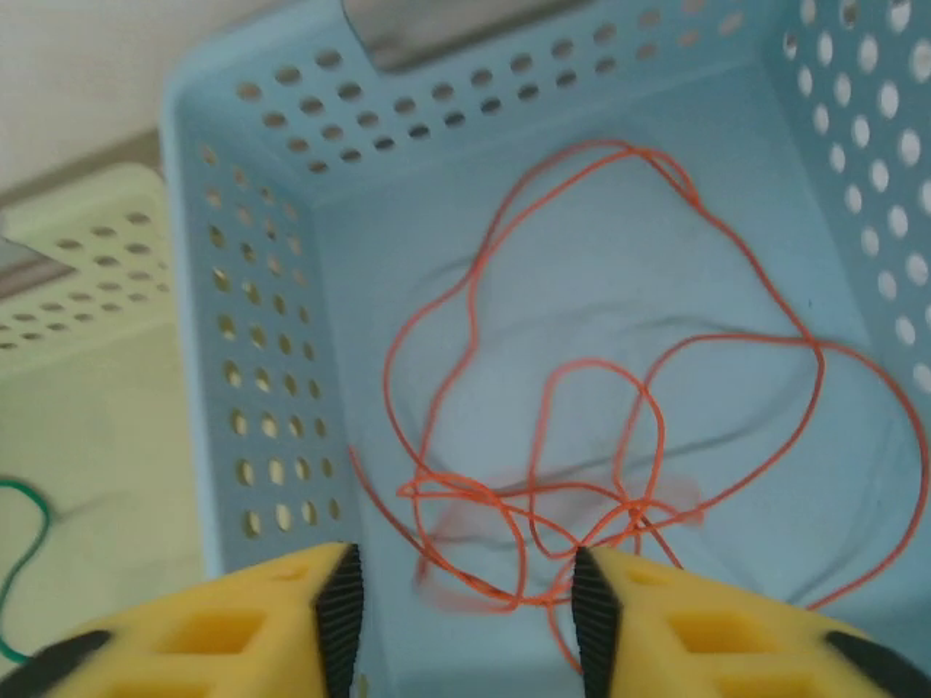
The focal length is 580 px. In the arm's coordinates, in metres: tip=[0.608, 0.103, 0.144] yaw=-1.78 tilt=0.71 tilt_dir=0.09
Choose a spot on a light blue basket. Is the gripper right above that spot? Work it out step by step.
Light blue basket: pixel (335, 181)
Spot straight below the gripper: (553, 523)
Offset right in the image ≈ -0.081 m
Offset up in the image ≈ 0.134 m
Image right, in the arm's axes = (cos(yaw), sin(yaw)) = (cos(-1.78), sin(-1.78)) = (-0.208, -0.978)
Image up, in the arm's axes = (-sin(yaw), cos(yaw)) = (0.978, -0.208)
Move = offset right · image right + offset up · image up = -0.081 · (-0.208, -0.978) + 0.134 · (0.978, -0.208) = (0.148, 0.051) m
Goal = tip + move = (0.608, 0.103) + (0.148, 0.051) = (0.756, 0.154) m
Length of the move = √(0.148² + 0.051²) = 0.157 m
Lined up (within 0.02 m)? 0.157 ≥ 0.02, so no
